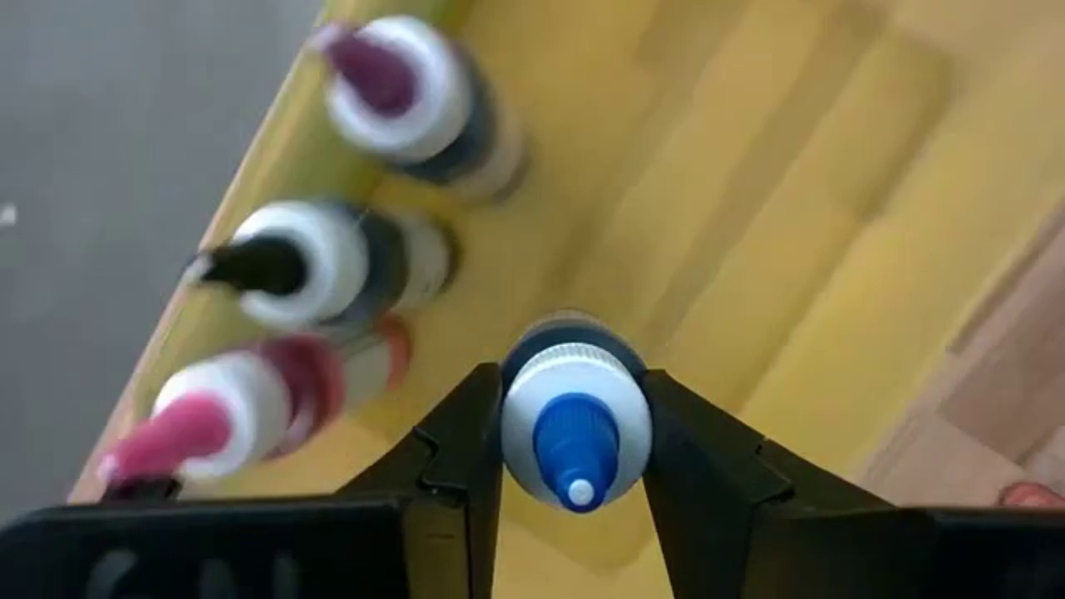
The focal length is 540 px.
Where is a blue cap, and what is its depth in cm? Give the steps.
Pixel: (574, 433)
Endpoints: (536, 452), (616, 452)
Apparent size = 616 - 536 = 80 px
Actual size ≈ 1.2 cm
Depth = focal length · actual size / apparent size = 540 · 1.2 / 80 = 8.1 cm
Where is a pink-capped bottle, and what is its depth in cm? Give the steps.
Pixel: (245, 405)
Endpoints: (235, 349), (271, 458)
Apparent size = √((271 - 235)² + (458 - 349)²) = 115 px
Actual size ≈ 2.9 cm
Depth = focal length · actual size / apparent size = 540 · 2.9 / 115 = 13.6 cm
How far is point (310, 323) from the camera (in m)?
0.13
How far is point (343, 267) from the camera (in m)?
0.12
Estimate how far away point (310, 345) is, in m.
0.15
